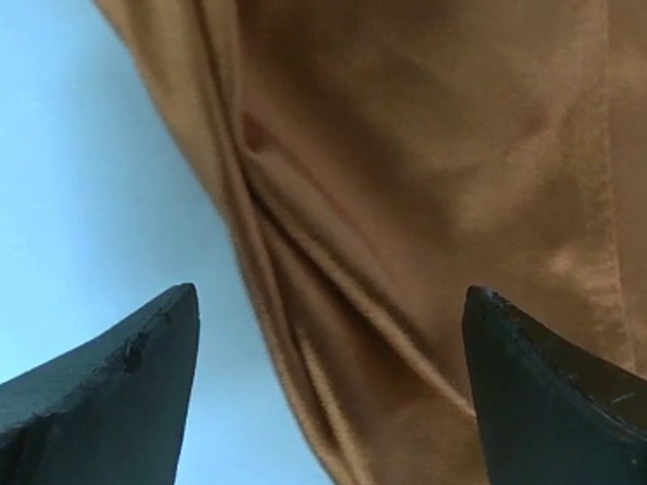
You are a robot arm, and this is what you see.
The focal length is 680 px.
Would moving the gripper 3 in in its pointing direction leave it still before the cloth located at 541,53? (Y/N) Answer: N
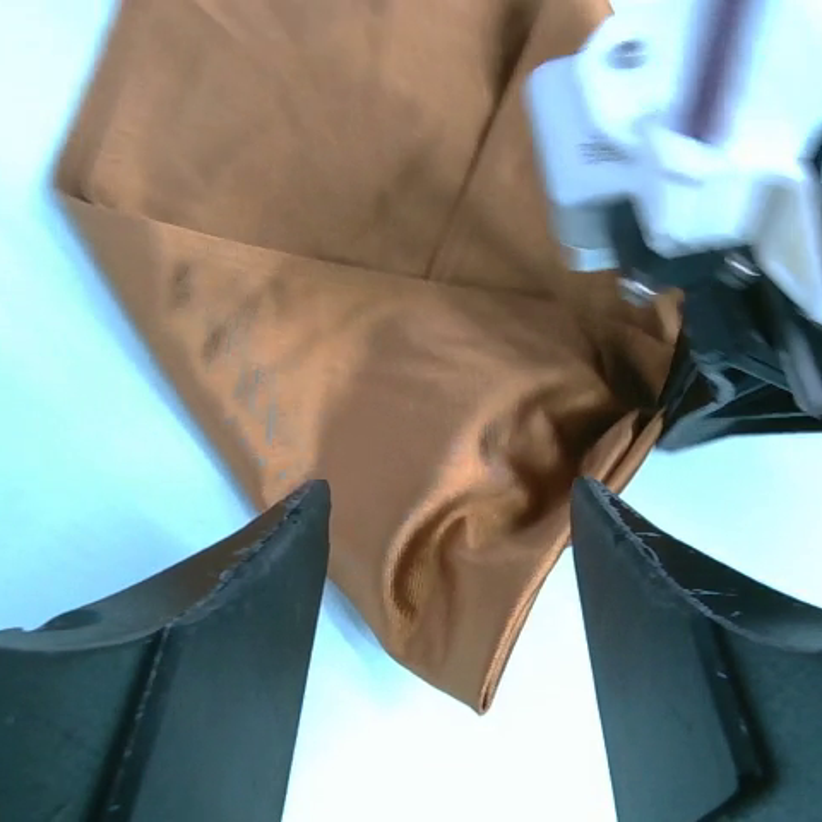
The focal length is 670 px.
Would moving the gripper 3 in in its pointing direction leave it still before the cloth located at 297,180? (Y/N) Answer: Y
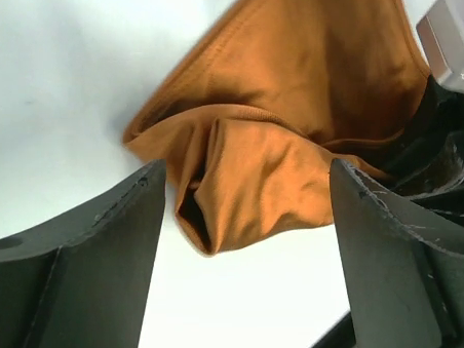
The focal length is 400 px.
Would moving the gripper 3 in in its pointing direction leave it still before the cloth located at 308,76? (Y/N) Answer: Y
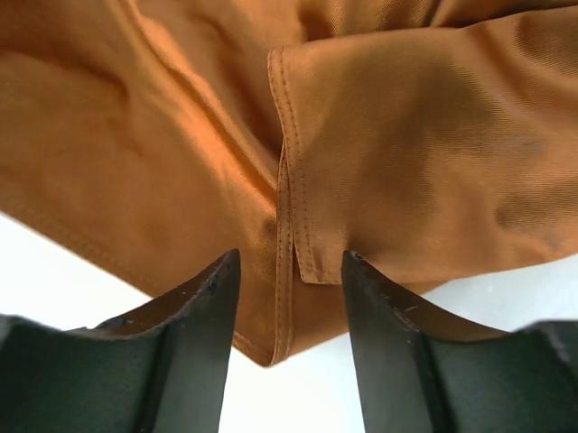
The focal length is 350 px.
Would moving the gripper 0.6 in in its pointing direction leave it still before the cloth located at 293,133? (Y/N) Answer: Y
